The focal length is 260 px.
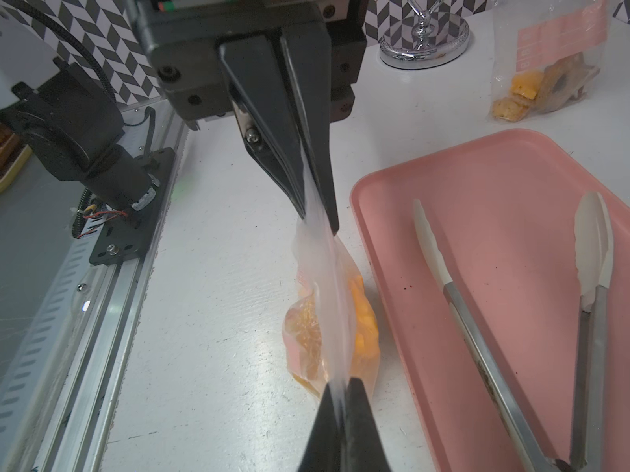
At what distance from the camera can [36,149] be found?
27.5 cm

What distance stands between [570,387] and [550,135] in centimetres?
27.6

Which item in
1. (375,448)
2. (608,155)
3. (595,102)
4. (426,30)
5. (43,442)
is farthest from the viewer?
(426,30)

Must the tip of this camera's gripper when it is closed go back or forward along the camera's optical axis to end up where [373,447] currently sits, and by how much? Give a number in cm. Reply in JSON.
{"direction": "back", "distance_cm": 2.9}

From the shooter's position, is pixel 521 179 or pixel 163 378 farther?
pixel 521 179

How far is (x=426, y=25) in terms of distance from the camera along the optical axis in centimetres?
50.1

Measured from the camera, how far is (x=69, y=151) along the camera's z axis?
278mm

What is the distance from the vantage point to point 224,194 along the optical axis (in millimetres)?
384

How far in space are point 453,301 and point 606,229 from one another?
6.21 inches

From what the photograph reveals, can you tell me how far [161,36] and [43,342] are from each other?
1.098ft

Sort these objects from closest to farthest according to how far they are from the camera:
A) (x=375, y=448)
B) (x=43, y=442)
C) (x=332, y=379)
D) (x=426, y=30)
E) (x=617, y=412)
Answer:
(x=375, y=448)
(x=332, y=379)
(x=617, y=412)
(x=43, y=442)
(x=426, y=30)

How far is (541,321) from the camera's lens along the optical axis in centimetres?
22.5

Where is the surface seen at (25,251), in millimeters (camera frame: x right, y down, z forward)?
(-380, 20, 357)

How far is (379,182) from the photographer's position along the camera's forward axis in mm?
340

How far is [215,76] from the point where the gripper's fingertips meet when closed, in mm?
121

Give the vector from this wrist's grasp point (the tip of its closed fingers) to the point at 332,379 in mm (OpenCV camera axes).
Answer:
(-1, -8, -4)

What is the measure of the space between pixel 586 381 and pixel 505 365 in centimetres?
5.1

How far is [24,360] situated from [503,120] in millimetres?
615

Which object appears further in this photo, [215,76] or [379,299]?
[379,299]

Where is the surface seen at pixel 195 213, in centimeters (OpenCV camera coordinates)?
(-16.2, -2.8, 36.8)

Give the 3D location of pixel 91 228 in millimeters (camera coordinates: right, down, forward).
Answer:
(-302, -8, 367)

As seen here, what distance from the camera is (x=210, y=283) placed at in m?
0.295

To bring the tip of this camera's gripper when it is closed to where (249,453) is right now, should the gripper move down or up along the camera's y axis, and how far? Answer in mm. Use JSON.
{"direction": "down", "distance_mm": 101}

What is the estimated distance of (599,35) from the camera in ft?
0.946

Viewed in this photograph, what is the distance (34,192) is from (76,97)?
0.270 metres

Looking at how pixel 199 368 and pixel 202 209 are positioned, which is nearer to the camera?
pixel 199 368

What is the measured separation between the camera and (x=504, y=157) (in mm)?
319
